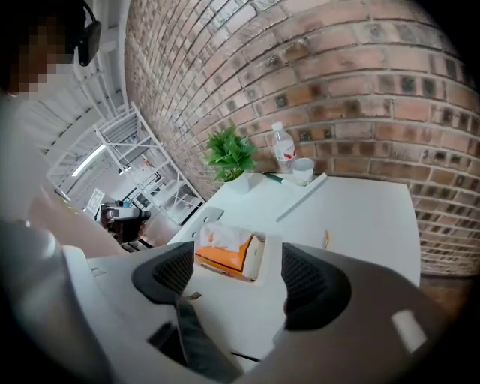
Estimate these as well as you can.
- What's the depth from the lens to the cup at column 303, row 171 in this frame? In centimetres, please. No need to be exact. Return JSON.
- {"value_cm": 31}
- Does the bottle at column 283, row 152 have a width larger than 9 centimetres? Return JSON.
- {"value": false}
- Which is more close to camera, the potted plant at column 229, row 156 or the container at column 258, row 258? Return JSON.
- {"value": "container"}
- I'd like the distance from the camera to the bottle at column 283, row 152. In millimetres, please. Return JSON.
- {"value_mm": 336}
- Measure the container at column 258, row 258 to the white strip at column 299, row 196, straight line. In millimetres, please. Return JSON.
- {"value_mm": 217}
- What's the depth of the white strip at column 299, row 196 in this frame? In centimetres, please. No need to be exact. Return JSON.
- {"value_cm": 33}
